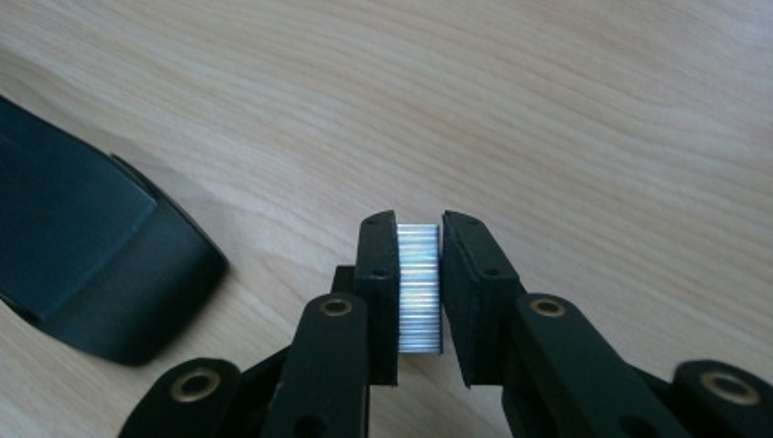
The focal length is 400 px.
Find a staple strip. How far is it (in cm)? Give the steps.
Pixel: (420, 289)
Edge pixels: (419, 225), (419, 353)
Span in the image = 353 - 225 = 128 px
Actual span ≈ 3.2 cm
Depth = focal length * actual span / span in the image = 400 * 3.2 / 128 = 10.0 cm
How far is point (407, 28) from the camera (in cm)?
17.0
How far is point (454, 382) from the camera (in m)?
0.114
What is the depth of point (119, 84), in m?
0.159
